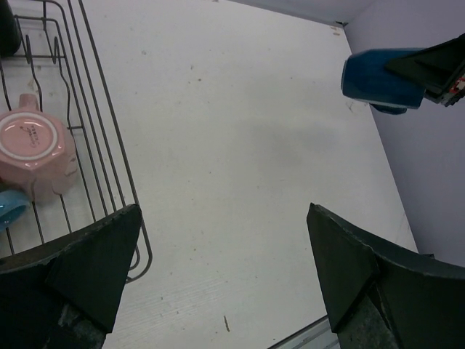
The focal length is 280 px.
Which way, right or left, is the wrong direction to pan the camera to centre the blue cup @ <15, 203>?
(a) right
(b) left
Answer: a
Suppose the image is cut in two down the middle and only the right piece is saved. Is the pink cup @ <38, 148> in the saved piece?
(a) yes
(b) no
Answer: b
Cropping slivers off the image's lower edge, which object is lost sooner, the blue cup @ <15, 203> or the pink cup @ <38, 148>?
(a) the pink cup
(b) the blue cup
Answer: b
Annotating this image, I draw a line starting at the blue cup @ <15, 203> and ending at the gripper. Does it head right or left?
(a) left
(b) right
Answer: b
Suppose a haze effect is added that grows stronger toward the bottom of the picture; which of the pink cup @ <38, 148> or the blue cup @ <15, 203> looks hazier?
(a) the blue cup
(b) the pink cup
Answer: a
